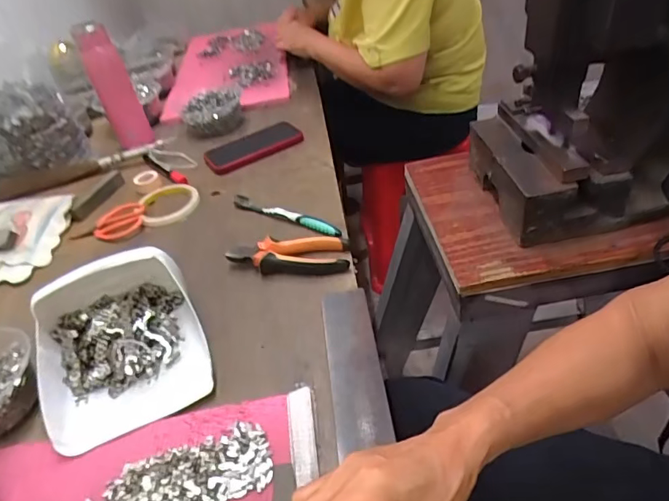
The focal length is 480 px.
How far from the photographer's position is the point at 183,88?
1305 millimetres

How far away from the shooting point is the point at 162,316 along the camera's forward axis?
20.43 inches

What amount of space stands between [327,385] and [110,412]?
20.8 centimetres

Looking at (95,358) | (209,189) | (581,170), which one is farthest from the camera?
(209,189)

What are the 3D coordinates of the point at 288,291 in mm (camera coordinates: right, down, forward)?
(-54, 49, 560)

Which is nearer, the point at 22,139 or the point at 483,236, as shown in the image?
the point at 483,236

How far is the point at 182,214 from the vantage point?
70.9cm

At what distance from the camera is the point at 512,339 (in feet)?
2.06

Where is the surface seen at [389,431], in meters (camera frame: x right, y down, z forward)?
(0.047, 0.156, 0.408)

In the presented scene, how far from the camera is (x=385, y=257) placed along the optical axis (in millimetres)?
1470

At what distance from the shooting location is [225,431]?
41.6 cm

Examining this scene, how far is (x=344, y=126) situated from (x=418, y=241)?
2.234 feet

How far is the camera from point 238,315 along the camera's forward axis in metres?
0.53

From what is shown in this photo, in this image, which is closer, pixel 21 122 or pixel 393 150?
pixel 21 122

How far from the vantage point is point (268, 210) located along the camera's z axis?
0.67 metres

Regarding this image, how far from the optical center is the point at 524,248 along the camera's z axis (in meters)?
0.60

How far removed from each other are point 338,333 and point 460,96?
0.86 meters

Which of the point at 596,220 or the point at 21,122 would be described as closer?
the point at 596,220

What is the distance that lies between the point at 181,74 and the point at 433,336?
95.6 cm

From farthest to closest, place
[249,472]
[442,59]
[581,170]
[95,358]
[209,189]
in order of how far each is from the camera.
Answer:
1. [442,59]
2. [209,189]
3. [581,170]
4. [95,358]
5. [249,472]

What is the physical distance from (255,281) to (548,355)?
33.6cm

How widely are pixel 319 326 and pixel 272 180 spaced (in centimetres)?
32.5

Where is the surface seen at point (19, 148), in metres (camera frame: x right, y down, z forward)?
(-0.526, -0.170, 0.803)
